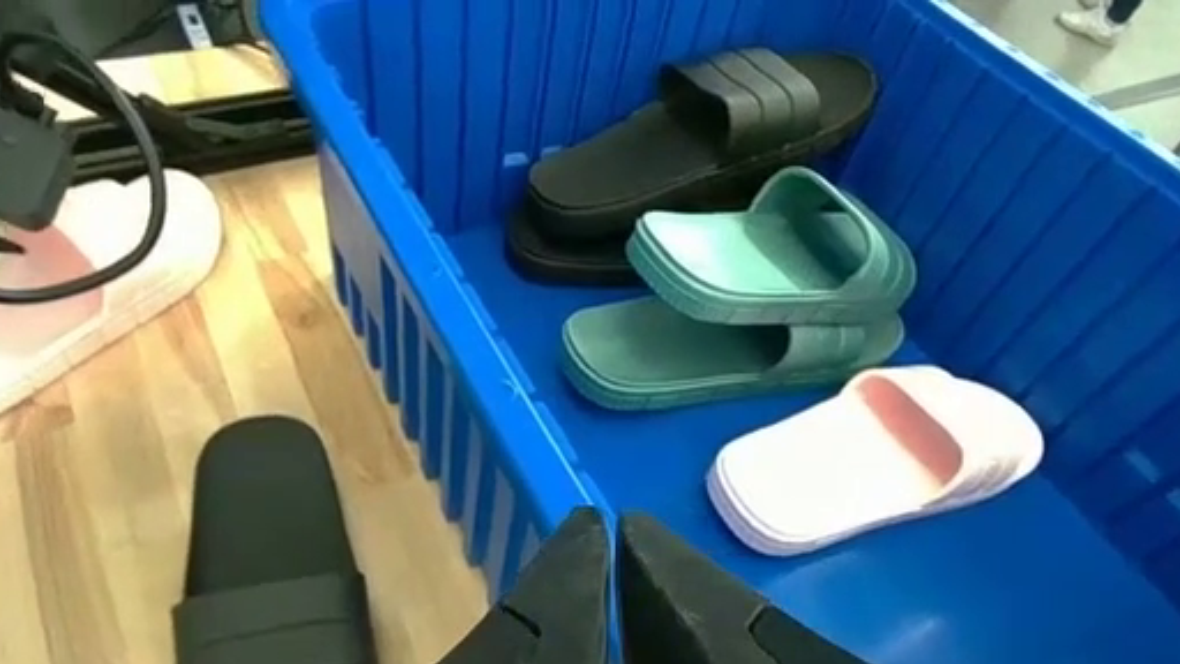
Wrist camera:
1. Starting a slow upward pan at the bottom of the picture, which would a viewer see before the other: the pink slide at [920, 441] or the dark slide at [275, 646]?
The dark slide
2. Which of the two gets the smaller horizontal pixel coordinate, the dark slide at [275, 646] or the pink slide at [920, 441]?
The dark slide
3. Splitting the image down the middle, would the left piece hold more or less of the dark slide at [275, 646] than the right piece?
More
